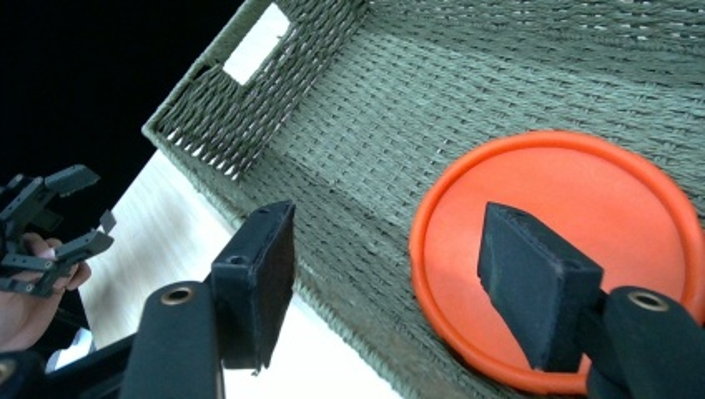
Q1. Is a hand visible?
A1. Yes, part of a hand is visible at the left edge.

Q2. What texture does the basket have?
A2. A woven texture

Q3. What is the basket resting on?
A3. It is resting on a pale, light-coloured surface.

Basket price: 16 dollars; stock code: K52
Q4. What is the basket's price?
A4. 16 dollars

Q5. Does the basket floor near <466, 85> fall at a range of less than 60 cm from the camera?
A5. yes

